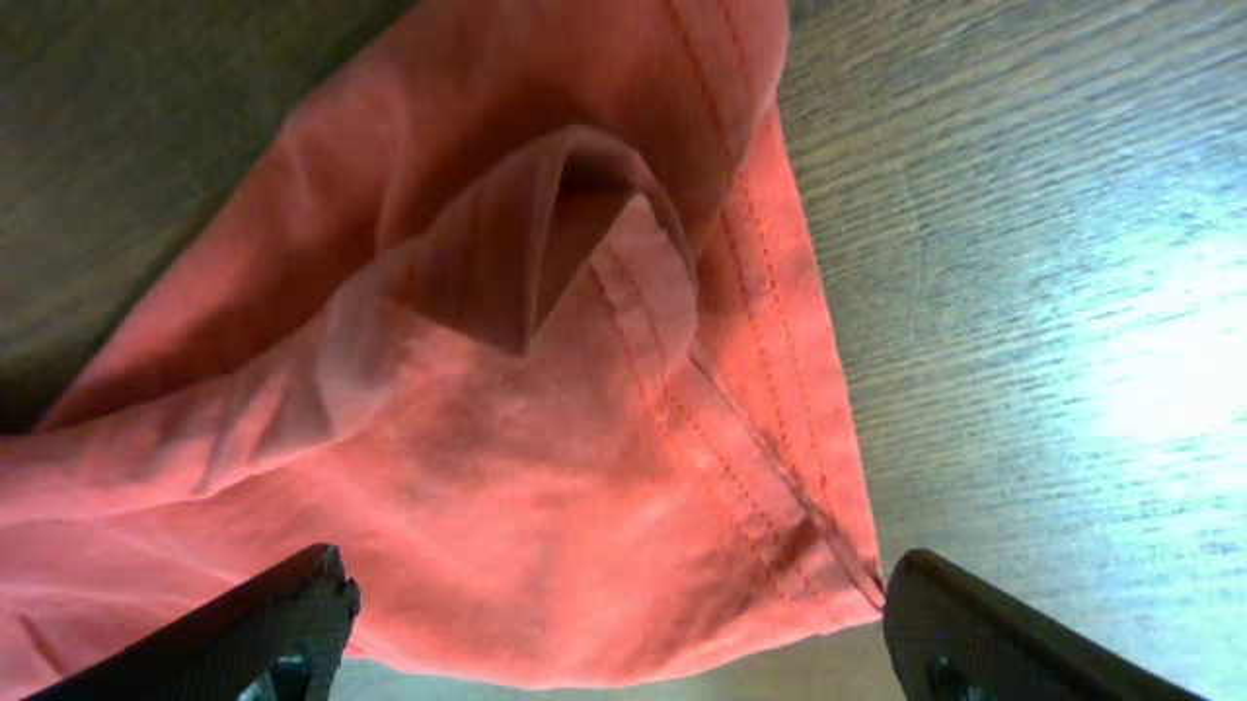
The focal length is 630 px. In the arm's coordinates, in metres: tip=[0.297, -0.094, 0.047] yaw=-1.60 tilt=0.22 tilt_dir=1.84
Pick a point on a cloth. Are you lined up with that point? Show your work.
Cloth: at (470, 367)
Where the gripper would land: (667, 402)
Error right in the image ~ -0.040 m
Error up in the image ~ 0.010 m
Image right, in the arm's axes = (cos(yaw), sin(yaw)) = (cos(-1.60), sin(-1.60)) = (-0.029, -1.000)
Image up, in the arm's axes = (-sin(yaw), cos(yaw)) = (1.000, -0.029)
Move = error right * image right + error up * image up = -0.040 * (-0.029, -1.000) + 0.010 * (1.000, -0.029) = (0.011, 0.040) m
New position = tip + move = (0.297, -0.094) + (0.011, 0.040) = (0.308, -0.054) m
Distance to move = sqrt(0.011**2 + 0.040**2) = 0.041 m
Lined up (within 0.02 m)? 0.041 >= 0.02, so no
